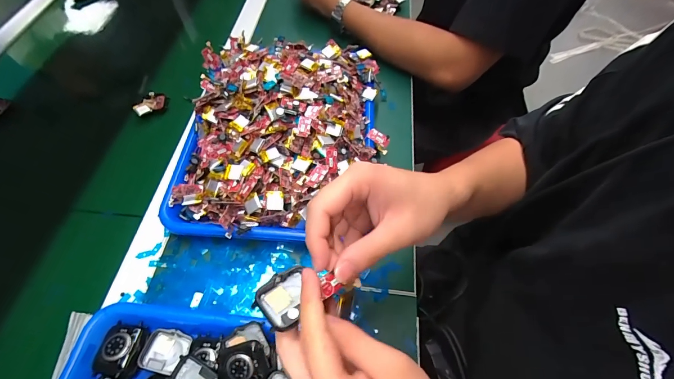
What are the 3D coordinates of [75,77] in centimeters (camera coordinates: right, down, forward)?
(-97.8, -41.8, 117.6)

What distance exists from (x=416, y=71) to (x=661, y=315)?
43.3cm

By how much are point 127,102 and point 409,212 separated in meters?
1.458

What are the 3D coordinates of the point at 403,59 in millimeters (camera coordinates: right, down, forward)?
(108, -214, 519)

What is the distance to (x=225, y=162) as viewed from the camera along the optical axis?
1.255 ft

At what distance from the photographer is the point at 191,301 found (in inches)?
13.33

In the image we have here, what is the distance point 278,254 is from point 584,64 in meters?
1.892

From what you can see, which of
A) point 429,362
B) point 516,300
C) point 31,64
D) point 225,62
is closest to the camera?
point 516,300

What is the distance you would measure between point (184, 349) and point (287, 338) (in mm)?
169

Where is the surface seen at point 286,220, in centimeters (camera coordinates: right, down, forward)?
(-5.8, 3.5, 36.1)

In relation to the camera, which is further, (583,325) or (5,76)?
(5,76)

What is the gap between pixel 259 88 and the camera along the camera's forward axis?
39.9 centimetres

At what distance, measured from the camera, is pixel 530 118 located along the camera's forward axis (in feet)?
1.198

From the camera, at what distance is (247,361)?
278 millimetres

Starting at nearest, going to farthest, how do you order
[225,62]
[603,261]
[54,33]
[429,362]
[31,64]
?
[603,261] → [429,362] → [225,62] → [31,64] → [54,33]

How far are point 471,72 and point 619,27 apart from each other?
1.733 m

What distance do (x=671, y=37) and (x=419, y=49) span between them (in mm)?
318

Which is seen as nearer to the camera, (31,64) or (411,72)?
(411,72)

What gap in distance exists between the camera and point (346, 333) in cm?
20.9

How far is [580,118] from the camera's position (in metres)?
0.291

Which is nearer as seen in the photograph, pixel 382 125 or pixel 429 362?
pixel 429 362

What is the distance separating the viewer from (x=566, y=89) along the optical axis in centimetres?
162.4

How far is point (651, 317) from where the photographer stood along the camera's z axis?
0.195m
